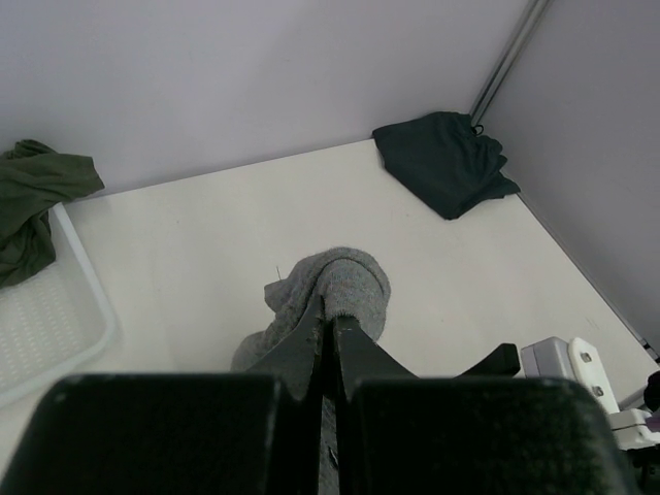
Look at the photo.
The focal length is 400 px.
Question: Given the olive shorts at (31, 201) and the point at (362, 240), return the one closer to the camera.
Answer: The olive shorts at (31, 201)

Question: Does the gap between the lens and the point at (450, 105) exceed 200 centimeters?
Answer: No

